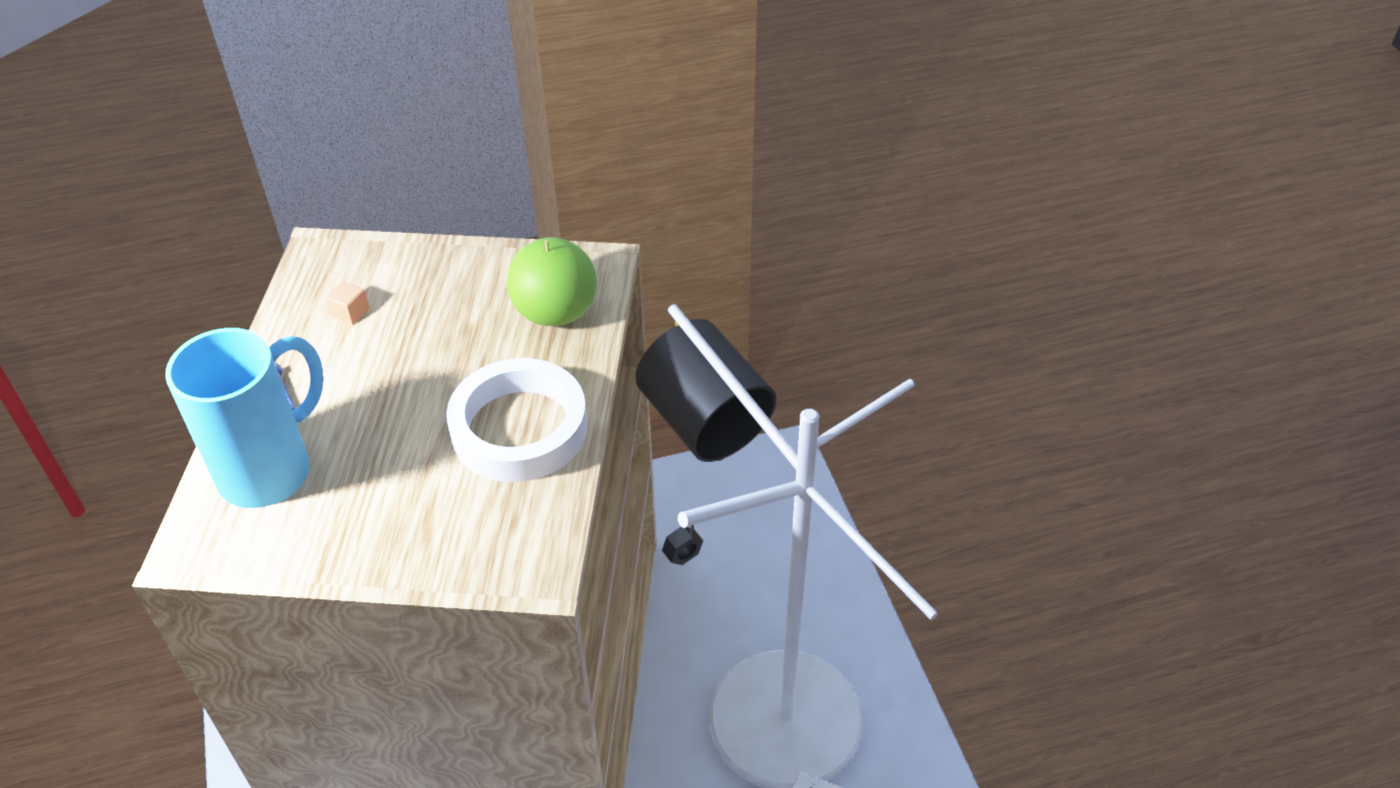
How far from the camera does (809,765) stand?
1237mm

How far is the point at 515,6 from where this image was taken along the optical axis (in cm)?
212.2

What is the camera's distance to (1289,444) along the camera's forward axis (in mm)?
2588

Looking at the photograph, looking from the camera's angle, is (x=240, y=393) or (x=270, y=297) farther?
(x=270, y=297)

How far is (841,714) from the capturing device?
127.3 cm

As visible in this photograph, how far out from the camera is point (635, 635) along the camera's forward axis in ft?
4.392

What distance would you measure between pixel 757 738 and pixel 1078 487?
4.733ft

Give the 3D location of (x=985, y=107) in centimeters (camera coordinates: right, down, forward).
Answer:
(73.9, -74.2, 336.4)

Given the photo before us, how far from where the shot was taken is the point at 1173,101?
3374 mm

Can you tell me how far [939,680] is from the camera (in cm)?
224.0

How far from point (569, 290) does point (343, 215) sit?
1975 millimetres

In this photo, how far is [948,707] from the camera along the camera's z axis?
220.5 cm

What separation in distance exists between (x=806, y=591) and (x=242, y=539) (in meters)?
0.655

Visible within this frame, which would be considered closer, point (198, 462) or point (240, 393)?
point (240, 393)

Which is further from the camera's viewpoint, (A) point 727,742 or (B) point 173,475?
(B) point 173,475

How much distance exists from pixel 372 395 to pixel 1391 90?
10.695 ft

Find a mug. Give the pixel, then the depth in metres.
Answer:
(247, 420), 0.864 metres

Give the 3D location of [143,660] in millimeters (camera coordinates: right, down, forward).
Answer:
(-978, 468, 2282)
